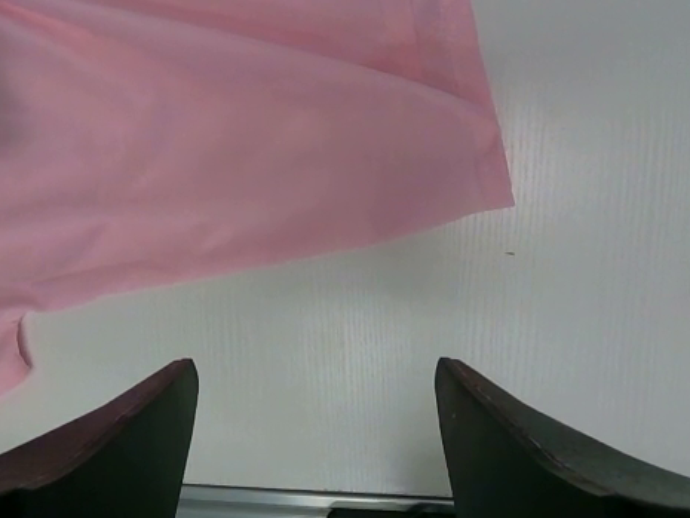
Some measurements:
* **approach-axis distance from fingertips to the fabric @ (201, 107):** 10 in
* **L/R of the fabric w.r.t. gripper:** left
